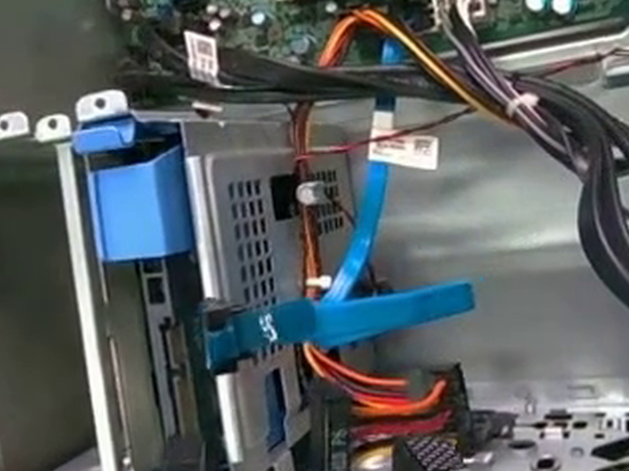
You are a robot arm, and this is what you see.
camera-nearest of the point at (304, 232) and the point at (98, 0): The point at (304, 232)
the point at (104, 6) distance to camera: 0.355 m
nearest to cam (the point at (500, 314)|the point at (302, 348)): The point at (302, 348)
range to the point at (26, 66): 0.292 m
Euclidean the point at (104, 6)–the point at (26, 66): 0.076 m
